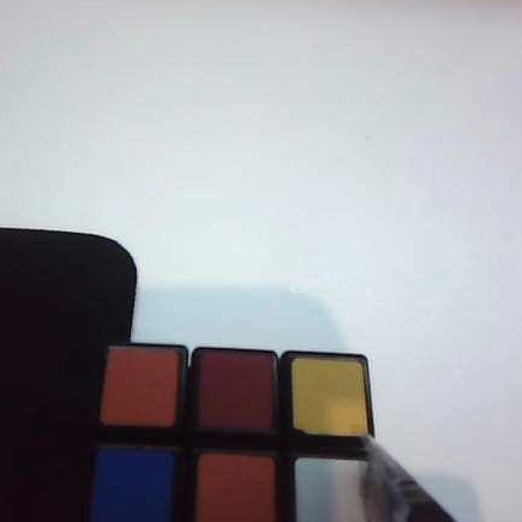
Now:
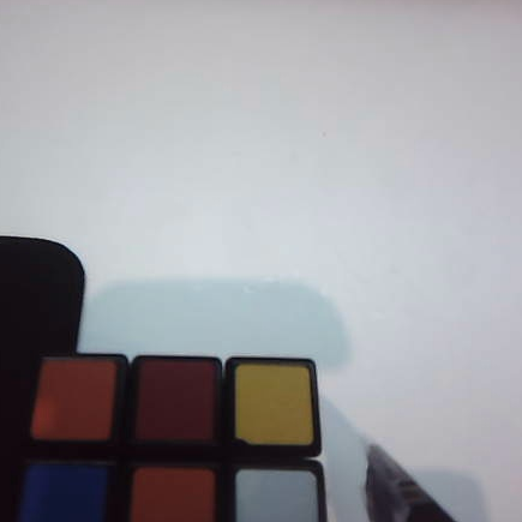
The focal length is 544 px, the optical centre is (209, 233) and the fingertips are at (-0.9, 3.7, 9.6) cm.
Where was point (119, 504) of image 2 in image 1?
[185, 487]
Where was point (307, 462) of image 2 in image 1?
[362, 453]
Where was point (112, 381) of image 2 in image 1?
[175, 370]
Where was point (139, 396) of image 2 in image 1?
[201, 386]
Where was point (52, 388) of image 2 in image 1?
[119, 375]
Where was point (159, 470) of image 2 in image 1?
[222, 457]
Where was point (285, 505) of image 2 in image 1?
[341, 494]
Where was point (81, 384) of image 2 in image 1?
[145, 372]
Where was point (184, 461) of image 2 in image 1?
[245, 448]
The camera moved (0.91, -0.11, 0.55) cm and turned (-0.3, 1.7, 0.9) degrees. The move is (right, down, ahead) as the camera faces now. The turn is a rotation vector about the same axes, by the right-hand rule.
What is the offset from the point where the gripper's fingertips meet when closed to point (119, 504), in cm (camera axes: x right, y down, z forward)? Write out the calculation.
In image 1: (185, 487)
Lens distortion: small
Without the rotation = (185, 487) rotated by (0.3, -1.7, -0.9) degrees = (173, 484)
Parallax in x = 173 - 119 = 54 px
Pixels from centre = 173 - 209 = -36 px
Depth = (focal length * move right - pixels from centre * move ahead) / parallax = (544 * 0.91 - (-36) * 0.55) / 54 = (495.04 - (-19.8)) / 54 = 514.84 / 54 = 9.5 cm
Right of the camera = (x - centre x) * depth / focal length = (119 - 209) * 9.5 / 544 = -1.6 cm
Down from the camera = (y - centre y) * depth / focal length = (504 - 233) * 9.5 / 544 = 4.7 cm
From the fingertips = (right, down, depth) - fingertips = (-1.6, 4.7, 9.5) - (-0.9, 3.7, 9.6) = (-0.7, 1.0, -0.1) cm
Between the fingers? yes
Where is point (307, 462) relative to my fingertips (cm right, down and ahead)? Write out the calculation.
In image 1: (362, 453)
Lens distortion: small
Without the rotation = (362, 453) rotated by (0.3, -1.7, -0.9) degrees = (348, 446)
Parallax in x = 348 - 307 = 41 px
Pixels from centre = 348 - 209 = 139 px
Depth = (focal length * move right - pixels from centre * move ahead) / parallax = (544 * 0.91 - 139 * 0.55) / 41 = (495.04 - 76.45) / 41 = 418.59 / 41 = 10.2 cm
Right of the camera = (x - centre x) * depth / focal length = (307 - 209) * 10.2 / 544 = 1.8 cm
Down from the camera = (y - centre y) * depth / focal length = (462 - 233) * 10.2 / 544 = 4.3 cm
From the fingertips = (right, down, depth) - fingertips = (1.8, 4.3, 10.2) - (-0.9, 3.7, 9.6) = (2.7, 0.6, 0.6) cm
Between the fingers? maybe
